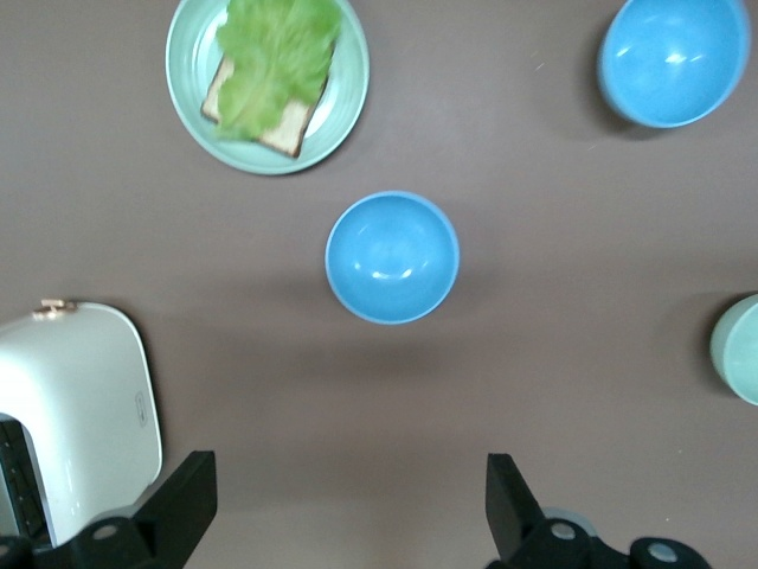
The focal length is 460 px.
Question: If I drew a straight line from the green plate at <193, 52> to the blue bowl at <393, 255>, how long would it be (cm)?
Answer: Approx. 28.8 cm.

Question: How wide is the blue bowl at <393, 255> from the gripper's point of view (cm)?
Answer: Approx. 13.7 cm.

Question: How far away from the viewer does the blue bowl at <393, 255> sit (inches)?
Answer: Approx. 20.0 in.

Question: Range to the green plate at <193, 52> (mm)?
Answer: Approx. 456 mm.

